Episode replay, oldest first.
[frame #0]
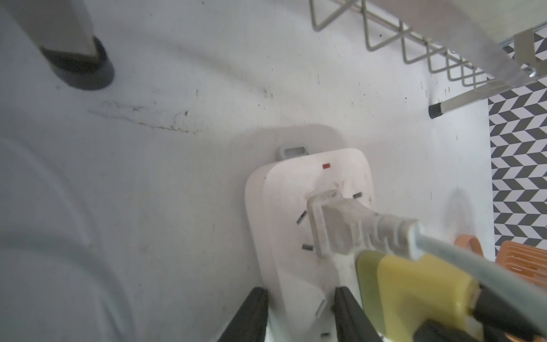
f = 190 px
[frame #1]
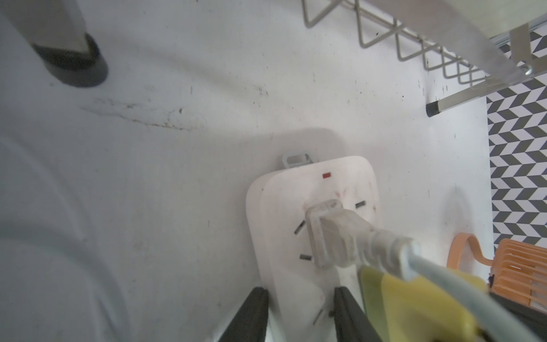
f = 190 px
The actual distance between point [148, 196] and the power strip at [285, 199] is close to 6 cm.
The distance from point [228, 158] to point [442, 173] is 31 cm.
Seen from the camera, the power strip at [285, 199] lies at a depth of 9 cm.
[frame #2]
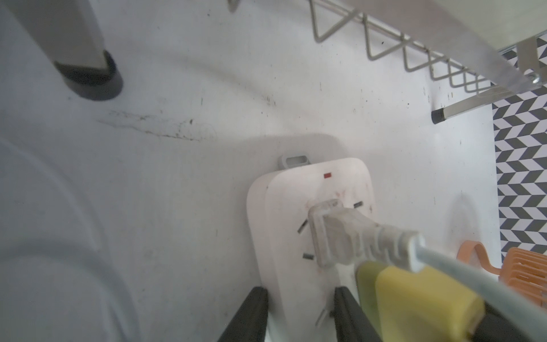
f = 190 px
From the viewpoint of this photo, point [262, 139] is 12 cm away.
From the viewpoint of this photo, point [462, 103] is 23 cm away.
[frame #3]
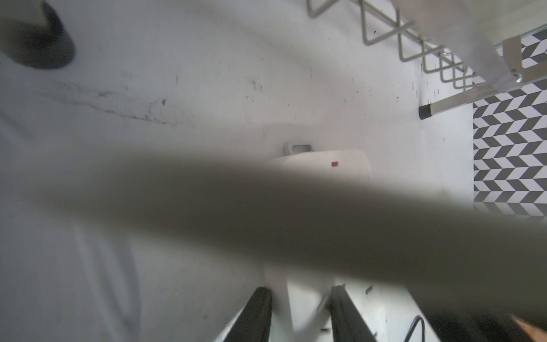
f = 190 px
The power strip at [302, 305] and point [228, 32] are 13 cm apart.
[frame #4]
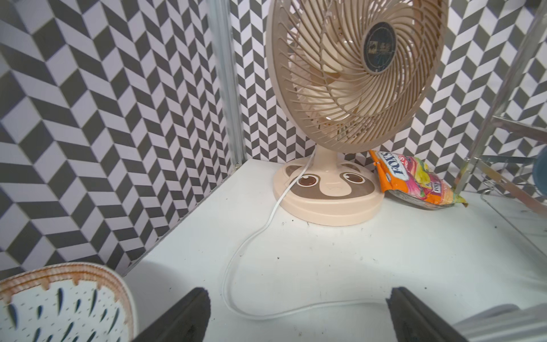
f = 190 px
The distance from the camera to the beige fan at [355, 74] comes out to 26 cm.
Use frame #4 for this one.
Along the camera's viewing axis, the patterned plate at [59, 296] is 17 cm out.
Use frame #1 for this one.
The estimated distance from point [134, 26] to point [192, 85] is 3 cm.
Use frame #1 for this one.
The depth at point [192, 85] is 10 cm.
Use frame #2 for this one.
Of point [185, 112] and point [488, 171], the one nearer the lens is point [185, 112].
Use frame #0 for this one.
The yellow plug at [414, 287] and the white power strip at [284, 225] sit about 7 cm from each other.
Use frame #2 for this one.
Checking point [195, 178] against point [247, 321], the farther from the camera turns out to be point [195, 178].
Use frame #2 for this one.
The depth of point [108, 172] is 8 cm.
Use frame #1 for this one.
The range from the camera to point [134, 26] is 8 cm.
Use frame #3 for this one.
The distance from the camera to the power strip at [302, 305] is 8 cm.
